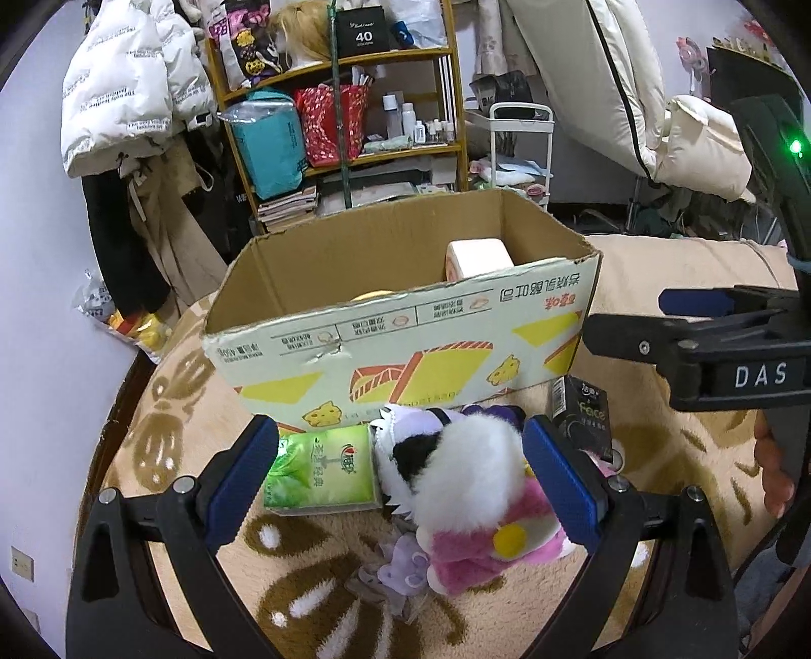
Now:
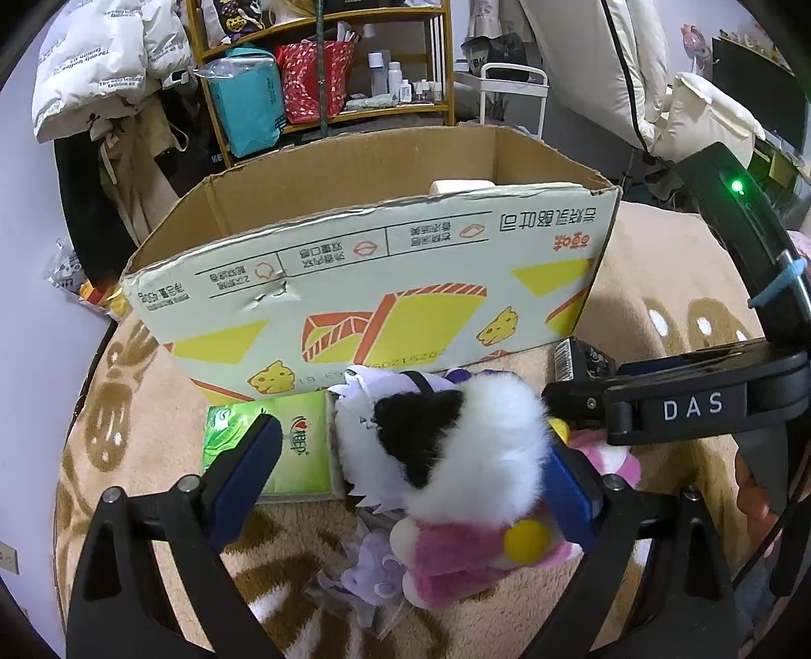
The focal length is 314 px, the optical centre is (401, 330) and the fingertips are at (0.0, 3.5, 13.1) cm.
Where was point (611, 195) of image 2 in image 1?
[592, 261]
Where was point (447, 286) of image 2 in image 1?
[462, 343]
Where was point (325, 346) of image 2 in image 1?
[368, 390]
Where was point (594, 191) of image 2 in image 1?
[577, 260]
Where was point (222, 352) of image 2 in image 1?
[283, 394]
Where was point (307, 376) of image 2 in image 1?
[352, 413]
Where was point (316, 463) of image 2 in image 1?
[361, 479]
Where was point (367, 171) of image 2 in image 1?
[393, 234]
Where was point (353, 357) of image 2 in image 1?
[389, 398]
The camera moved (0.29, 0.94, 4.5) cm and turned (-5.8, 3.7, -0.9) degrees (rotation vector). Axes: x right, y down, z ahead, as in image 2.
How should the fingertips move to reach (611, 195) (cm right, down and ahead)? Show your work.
Match in image 1: (592, 261)
Lens distortion: too large to triangulate
Estimated depth: about 11.7 cm
Right of the camera: about 10.3 cm
Down from the camera: about -6.6 cm
From the fingertips = (right, down, depth) - fingertips = (10.3, -6.6, 11.7) - (0.0, 3.5, 13.1) = (10.3, -10.1, -1.4) cm
Between the fingers? no
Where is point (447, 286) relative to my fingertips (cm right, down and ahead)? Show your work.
Match in image 1: (462, 343)
Lens distortion: small
Corrected for the turn = (462, 343) rotated by (5.8, -3.7, 0.9) degrees = (441, 312)
Shift in y = 312 - 286 = 26 px
Pixels from centre = 312 - 330 = -18 px
Depth = (focal length * move down - pixels from centre * move ahead) / shift = (314 * 0.94 - (-18) * 4.5) / 26 = (295.16 - (-81)) / 26 = 376.16 / 26 = 14.5 cm
Right of the camera = (x - centre x) * depth / focal length = (447 - 401) * 14.5 / 314 = 2.1 cm
Down from the camera = (y - centre y) * depth / focal length = (286 - 330) * 14.5 / 314 = -2.0 cm
From the fingertips = (right, down, depth) - fingertips = (2.1, -2.0, 14.5) - (0.0, 3.5, 13.1) = (2.1, -5.5, 1.4) cm
Between the fingers? no
